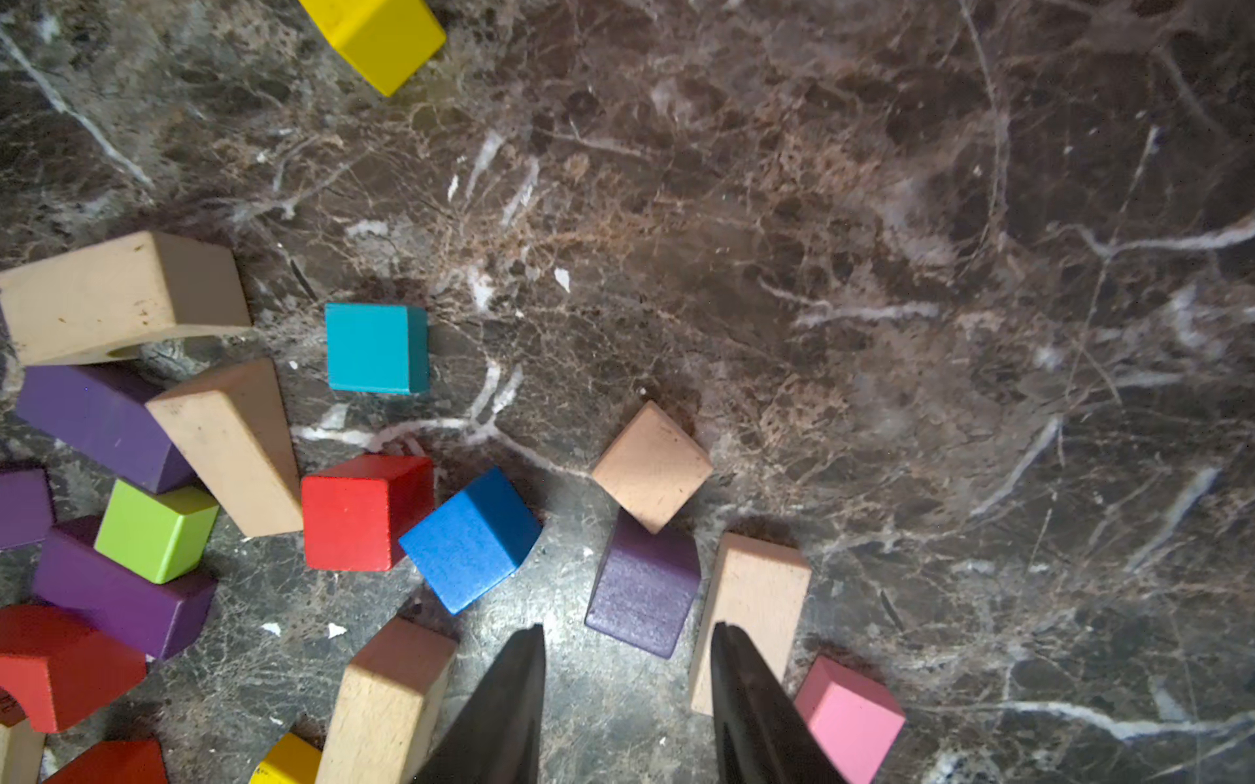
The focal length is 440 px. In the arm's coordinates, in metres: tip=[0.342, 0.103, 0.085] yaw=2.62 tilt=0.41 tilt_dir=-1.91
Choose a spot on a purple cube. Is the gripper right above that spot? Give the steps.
Purple cube: at (642, 587)
Going straight down, the gripper lands at: (635, 566)
Offset right in the image ≈ 0.003 m
Offset up in the image ≈ -0.007 m
Image right, in the arm's axes = (cos(yaw), sin(yaw)) = (cos(2.62), sin(2.62)) = (-0.867, 0.498)
Image up, in the arm's axes = (-sin(yaw), cos(yaw)) = (-0.498, -0.867)
Move = offset right * image right + offset up * image up = 0.003 * (-0.867, 0.498) + (-0.007) * (-0.498, -0.867) = (0.001, 0.008) m
New position = tip + move = (0.342, 0.103) + (0.001, 0.008) = (0.343, 0.111) m
Length of the move = sqrt(0.001^2 + 0.008^2) = 0.008 m
Lined up (within 0.02 m)? 0.008 < 0.02, so yes
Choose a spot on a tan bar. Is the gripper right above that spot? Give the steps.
Tan bar: at (751, 611)
Going straight down, the gripper lands at: (635, 566)
Offset right in the image ≈ 0.039 m
Offset up in the image ≈ -0.020 m
Image right, in the arm's axes = (cos(yaw), sin(yaw)) = (cos(2.62), sin(2.62)) = (-0.867, 0.498)
Image up, in the arm's axes = (-sin(yaw), cos(yaw)) = (-0.498, -0.867)
Move = offset right * image right + offset up * image up = 0.039 * (-0.867, 0.498) + (-0.020) * (-0.498, -0.867) = (-0.024, 0.037) m
New position = tip + move = (0.342, 0.103) + (-0.024, 0.037) = (0.318, 0.140) m
Length of the move = sqrt((-0.024)^2 + 0.037^2) = 0.044 m
Lined up (within 0.02 m)? 0.044 >= 0.02, so no
